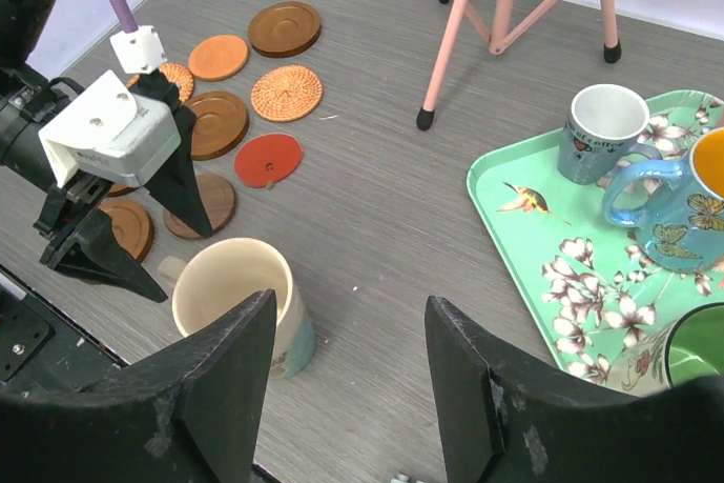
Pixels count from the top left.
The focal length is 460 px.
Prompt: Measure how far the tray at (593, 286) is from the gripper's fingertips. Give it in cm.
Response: 37.5 cm

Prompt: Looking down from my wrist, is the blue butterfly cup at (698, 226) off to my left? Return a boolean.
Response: false

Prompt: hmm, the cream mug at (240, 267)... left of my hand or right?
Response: left

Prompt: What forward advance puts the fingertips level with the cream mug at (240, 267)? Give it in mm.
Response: 147 mm

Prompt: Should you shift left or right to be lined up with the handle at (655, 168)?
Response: right

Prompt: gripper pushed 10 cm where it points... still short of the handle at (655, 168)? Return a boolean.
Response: true

